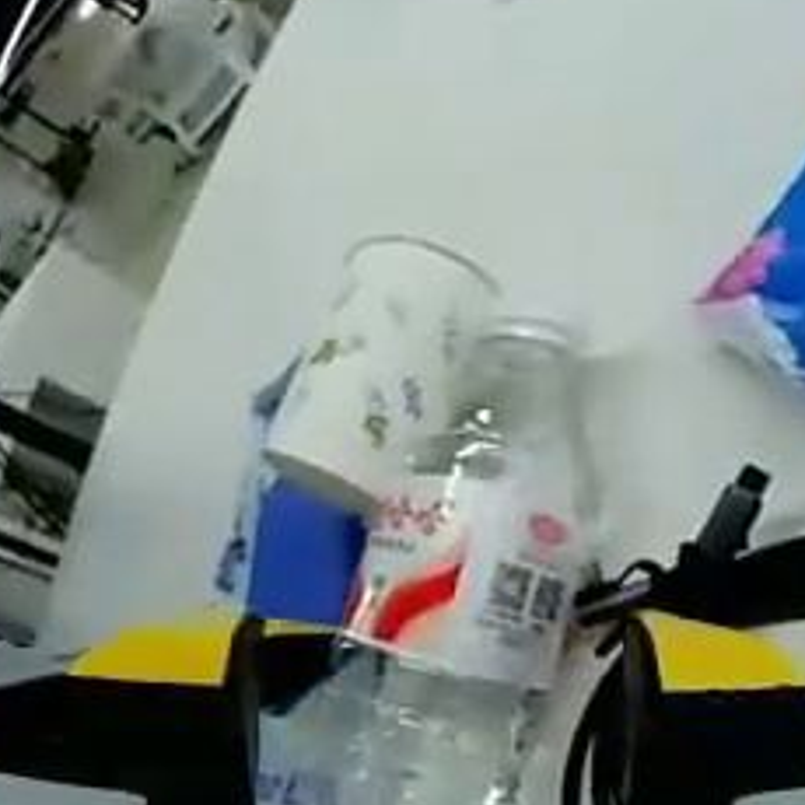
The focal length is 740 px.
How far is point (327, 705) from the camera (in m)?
0.238
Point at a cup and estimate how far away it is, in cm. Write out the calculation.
Position in the image: (372, 390)
Edges: (312, 338), (451, 405)
Span in the image = sqrt((451 - 312)**2 + (405 - 338)**2) = 154 px
Actual span ~ 5.1 cm
Distance from the camera = focal length * actual span / span in the image = 740 * 5.1 / 154 = 24.5 cm
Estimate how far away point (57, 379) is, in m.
1.874
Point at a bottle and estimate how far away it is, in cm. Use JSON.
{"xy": [481, 547], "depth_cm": 17.7}
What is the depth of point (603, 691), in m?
0.167
